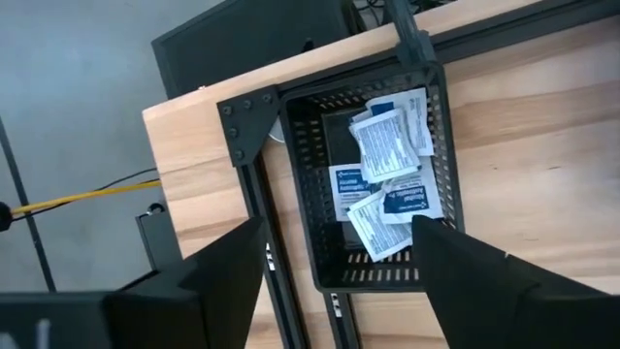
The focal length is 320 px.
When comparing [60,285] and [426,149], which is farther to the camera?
[60,285]

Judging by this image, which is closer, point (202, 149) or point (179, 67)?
point (202, 149)

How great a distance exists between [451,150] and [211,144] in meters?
0.22

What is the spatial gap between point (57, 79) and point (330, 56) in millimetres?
1824

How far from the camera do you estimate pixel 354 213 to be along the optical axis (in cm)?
25.8

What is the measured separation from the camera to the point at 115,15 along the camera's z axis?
1358 millimetres

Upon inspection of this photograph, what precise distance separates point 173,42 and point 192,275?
754 mm

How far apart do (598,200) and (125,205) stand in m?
1.71

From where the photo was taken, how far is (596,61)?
208 millimetres

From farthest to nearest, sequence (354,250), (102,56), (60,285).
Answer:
(60,285)
(102,56)
(354,250)

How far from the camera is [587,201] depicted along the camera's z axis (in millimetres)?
222

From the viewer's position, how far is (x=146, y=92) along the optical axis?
1.36 m

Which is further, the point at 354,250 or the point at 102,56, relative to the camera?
the point at 102,56

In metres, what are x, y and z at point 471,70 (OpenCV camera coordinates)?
(0.121, -0.078, 0.233)

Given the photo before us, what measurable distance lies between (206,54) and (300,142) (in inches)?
20.92

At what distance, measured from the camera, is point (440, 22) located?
0.764ft

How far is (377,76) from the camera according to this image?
0.21 meters

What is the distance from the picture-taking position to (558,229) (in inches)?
9.07

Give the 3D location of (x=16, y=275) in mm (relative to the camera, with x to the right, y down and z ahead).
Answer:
(-1781, 617, 1904)

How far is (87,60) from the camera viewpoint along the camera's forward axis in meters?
1.45

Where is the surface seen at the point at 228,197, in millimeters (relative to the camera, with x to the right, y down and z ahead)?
(-81, 23, 315)

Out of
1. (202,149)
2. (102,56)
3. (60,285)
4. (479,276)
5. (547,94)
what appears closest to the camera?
(479,276)

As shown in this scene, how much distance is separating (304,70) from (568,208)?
0.23 m
